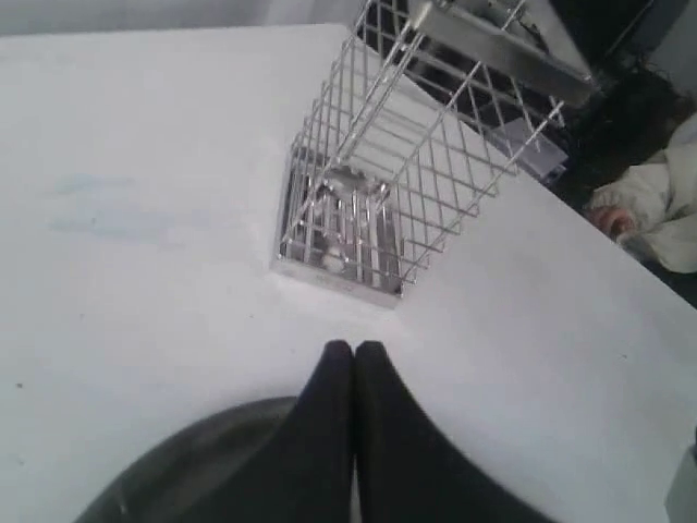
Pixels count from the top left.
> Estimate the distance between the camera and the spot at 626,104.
278.8cm
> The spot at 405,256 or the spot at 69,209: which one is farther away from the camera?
The spot at 405,256
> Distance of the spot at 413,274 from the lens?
45.2cm
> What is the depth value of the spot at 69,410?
26.1cm
